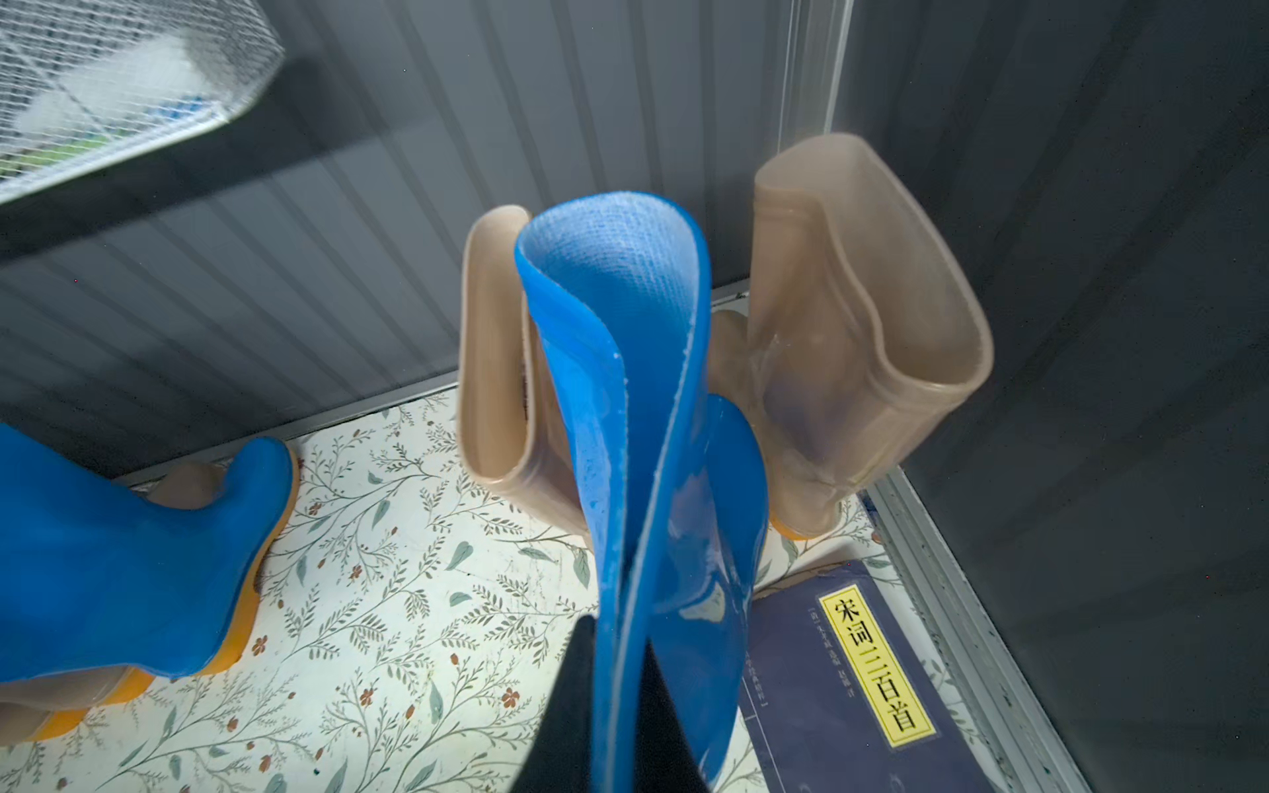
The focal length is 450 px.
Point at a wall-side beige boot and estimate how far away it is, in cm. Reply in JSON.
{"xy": [870, 337], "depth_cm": 17.9}
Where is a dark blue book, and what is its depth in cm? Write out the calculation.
Location: (848, 719)
Edges: (759, 762), (922, 668)
Apparent size = sqrt((922 - 759)**2 + (762 - 668)**2) = 188 px
Real size ~ 13.1 cm
Depth = focal length * real size / apparent size = 450 * 13.1 / 188 = 31.4 cm
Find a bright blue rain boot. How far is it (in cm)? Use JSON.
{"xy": [129, 579], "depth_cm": 36.1}
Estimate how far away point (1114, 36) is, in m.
0.19
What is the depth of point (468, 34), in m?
0.34
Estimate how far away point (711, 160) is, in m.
0.46
